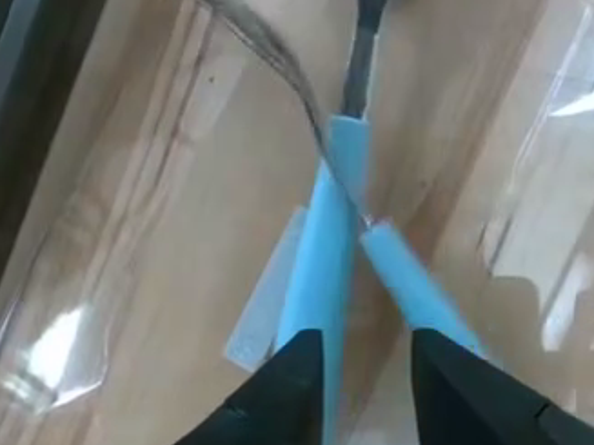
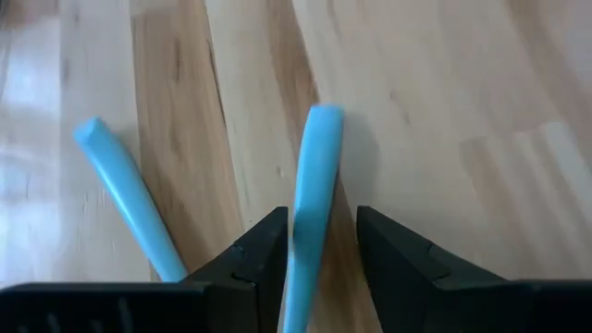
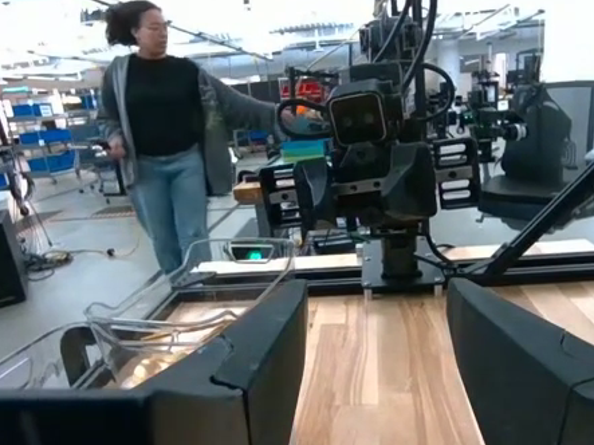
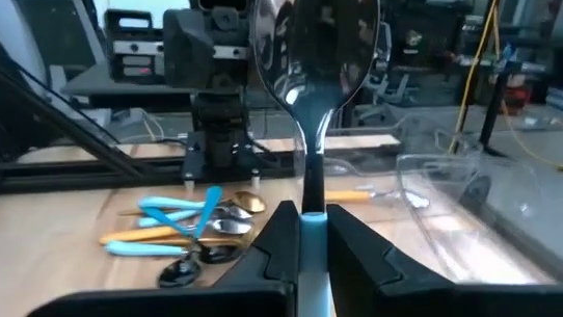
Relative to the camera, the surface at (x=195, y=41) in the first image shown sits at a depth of 5.0 in.
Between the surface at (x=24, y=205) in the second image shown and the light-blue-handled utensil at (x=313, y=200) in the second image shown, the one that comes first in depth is the light-blue-handled utensil at (x=313, y=200) in the second image shown.
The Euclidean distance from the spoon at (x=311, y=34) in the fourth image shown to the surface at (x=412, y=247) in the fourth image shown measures 15.2 in.
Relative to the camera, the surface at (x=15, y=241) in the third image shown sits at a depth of 126.8 in.
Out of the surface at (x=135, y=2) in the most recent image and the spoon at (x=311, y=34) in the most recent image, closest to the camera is the spoon at (x=311, y=34) in the most recent image.
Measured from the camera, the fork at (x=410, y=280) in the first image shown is 4.1 in away.
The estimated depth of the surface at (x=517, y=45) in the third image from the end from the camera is 5.0 in.
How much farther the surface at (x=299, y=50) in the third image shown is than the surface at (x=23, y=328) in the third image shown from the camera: 88.5 in.
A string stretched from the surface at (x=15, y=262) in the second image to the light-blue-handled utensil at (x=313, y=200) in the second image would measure 5.7 in.
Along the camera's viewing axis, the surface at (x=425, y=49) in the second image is 5.3 in out.
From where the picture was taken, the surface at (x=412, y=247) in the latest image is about 16.6 in away.
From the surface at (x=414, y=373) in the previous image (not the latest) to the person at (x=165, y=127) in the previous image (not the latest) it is 78.0 in.
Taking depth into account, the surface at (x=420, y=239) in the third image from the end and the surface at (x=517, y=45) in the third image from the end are 4.2 in apart.
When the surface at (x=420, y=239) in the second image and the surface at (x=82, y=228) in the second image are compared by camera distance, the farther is the surface at (x=82, y=228) in the second image.
